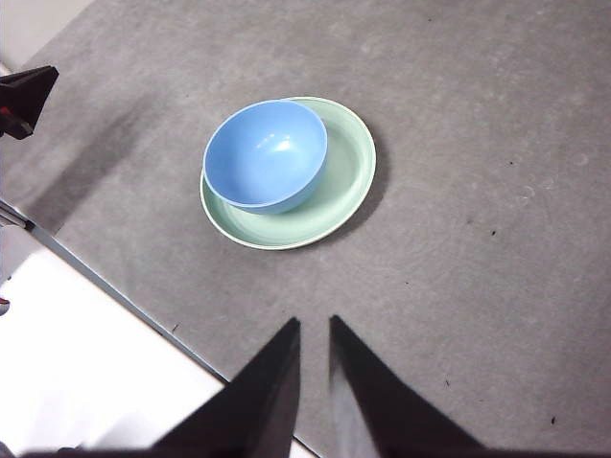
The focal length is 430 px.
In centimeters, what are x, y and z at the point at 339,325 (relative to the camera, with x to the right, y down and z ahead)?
(0.9, 2.5, 11.4)

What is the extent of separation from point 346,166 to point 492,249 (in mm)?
172

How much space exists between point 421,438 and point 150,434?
40.0 cm

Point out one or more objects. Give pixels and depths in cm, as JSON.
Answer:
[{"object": "bowl", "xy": [265, 155], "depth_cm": 49.6}, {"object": "plate", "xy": [343, 182], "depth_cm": 46.4}]

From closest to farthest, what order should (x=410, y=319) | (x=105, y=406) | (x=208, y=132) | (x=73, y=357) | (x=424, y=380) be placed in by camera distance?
(x=424, y=380) < (x=410, y=319) < (x=105, y=406) < (x=73, y=357) < (x=208, y=132)

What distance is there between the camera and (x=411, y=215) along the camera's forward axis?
0.44 m

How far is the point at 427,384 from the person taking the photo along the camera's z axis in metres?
0.37

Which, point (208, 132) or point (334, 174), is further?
point (208, 132)

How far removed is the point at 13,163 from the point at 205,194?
0.32 m

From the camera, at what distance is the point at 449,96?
19.30 inches

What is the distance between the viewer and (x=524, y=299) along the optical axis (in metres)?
0.38

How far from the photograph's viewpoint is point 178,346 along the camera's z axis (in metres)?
0.44

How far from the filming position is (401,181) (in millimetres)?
456

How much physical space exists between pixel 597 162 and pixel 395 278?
22.6 cm

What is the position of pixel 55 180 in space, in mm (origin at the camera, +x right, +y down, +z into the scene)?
(-327, -63, 573)

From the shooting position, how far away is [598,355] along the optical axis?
0.35 m

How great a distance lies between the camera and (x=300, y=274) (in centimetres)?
43.6
